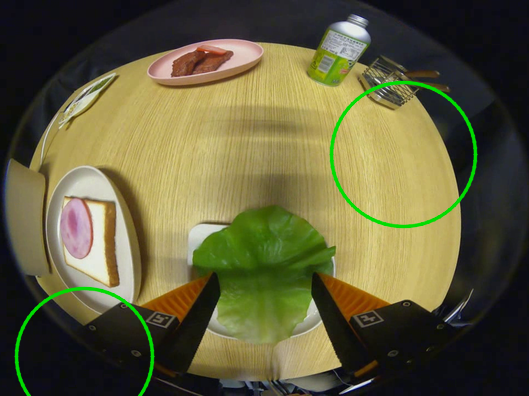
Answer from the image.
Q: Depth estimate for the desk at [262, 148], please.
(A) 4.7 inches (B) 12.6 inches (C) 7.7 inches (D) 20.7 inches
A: (C) 7.7 inches
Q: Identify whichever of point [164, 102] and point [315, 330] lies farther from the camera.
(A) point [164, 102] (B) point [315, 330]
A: (A) point [164, 102]
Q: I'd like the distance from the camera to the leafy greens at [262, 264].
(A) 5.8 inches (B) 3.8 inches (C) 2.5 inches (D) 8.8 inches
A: (A) 5.8 inches
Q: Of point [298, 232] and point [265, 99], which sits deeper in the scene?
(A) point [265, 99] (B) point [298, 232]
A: (A) point [265, 99]
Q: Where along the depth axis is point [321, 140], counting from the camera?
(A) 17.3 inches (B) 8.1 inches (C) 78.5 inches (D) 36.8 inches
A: (B) 8.1 inches
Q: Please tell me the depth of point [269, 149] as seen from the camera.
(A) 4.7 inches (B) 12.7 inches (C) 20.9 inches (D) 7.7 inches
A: (D) 7.7 inches
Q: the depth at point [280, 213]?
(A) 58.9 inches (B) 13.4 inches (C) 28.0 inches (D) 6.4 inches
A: (D) 6.4 inches
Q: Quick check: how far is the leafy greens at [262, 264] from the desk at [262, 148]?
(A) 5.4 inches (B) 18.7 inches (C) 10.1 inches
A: (A) 5.4 inches
